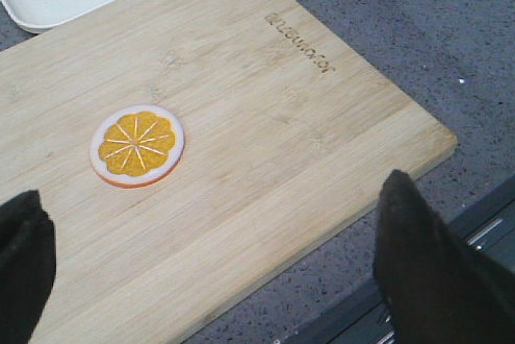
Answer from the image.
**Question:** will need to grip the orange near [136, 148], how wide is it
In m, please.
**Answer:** 0.055m.

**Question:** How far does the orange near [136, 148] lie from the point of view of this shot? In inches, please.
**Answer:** 12.0in.

